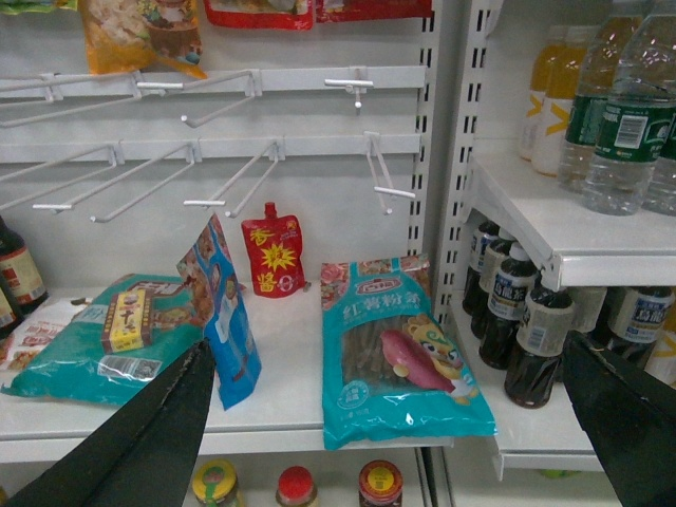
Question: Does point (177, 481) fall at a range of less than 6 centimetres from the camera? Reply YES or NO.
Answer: NO

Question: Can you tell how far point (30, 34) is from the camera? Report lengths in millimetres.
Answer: 594 millimetres

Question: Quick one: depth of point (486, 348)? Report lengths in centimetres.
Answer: 68.9 centimetres

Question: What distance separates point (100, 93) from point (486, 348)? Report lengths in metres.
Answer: 0.704 metres

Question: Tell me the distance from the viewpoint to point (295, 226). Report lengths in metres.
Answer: 0.724 metres

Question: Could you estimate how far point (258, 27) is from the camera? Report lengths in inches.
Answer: 22.6 inches

